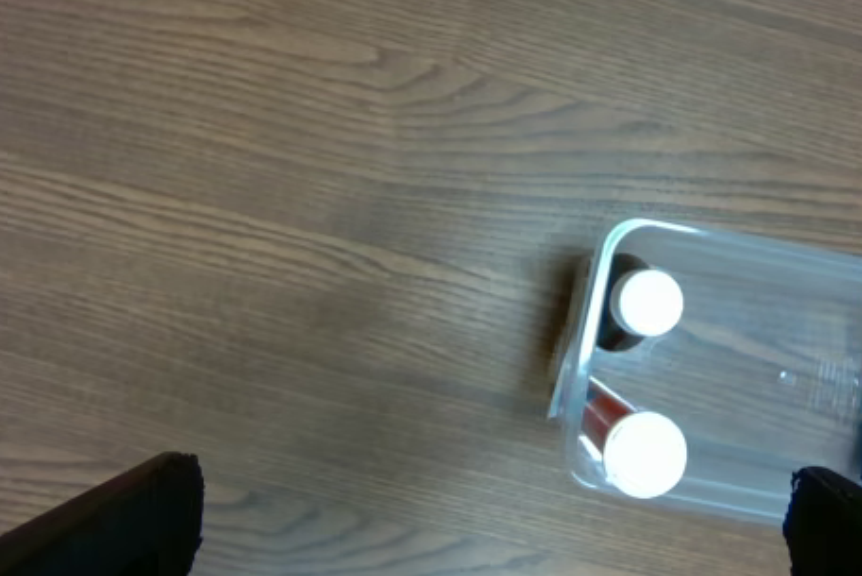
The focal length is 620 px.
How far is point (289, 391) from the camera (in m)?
0.37
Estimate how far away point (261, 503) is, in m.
0.37
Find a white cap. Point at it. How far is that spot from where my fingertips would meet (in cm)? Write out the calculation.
Where the fingertips would meet: pixel (486, 489), depth ≈ 9.5 cm
White cap: pixel (644, 442), depth ≈ 24.5 cm
Ahead = object depth - fingertip depth = 24.5 - 9.5 = 15.0 cm
Right of the fingertips ≈ 6.1 cm
Down from the fingertips ≈ 3.5 cm
Straight-line distance = sqrt(ahead^2 + right^2 + down^2) = sqrt(15.0^2 + 6.1^2 + 3.5^2) = 16.6 cm
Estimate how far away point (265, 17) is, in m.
0.38
